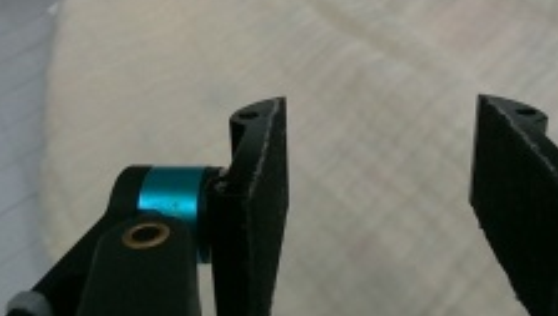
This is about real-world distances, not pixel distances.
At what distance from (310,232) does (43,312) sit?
0.12 meters

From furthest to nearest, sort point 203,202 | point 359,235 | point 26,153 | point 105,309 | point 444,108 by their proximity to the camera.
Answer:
point 26,153 → point 444,108 → point 359,235 → point 203,202 → point 105,309

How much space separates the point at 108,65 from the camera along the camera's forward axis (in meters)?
0.23

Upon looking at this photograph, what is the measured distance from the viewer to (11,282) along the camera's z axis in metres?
0.19

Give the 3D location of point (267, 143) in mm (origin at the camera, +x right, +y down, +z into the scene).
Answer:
(-2, -2, 86)

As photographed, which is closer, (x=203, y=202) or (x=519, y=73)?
(x=203, y=202)

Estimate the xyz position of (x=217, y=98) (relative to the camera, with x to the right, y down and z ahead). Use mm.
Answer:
(-23, -24, 214)

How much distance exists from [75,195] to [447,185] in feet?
0.43

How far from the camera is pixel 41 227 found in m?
0.20

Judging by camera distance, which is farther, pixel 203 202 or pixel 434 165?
pixel 434 165

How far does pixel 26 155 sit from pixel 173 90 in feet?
0.20

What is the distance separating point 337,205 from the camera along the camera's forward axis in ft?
0.58

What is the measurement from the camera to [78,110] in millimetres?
223

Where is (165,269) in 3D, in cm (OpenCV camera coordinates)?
(-1.2, 1.2, 6.2)

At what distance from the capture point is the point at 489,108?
0.10m

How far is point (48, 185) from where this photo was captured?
205mm

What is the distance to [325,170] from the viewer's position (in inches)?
7.34

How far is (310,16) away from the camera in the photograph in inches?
9.09

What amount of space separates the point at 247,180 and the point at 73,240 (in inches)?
5.26

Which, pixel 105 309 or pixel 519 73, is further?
pixel 519 73

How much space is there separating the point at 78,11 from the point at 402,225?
0.607 ft

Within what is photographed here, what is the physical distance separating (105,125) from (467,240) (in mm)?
141

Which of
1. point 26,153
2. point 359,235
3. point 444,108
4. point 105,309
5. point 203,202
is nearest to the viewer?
point 105,309
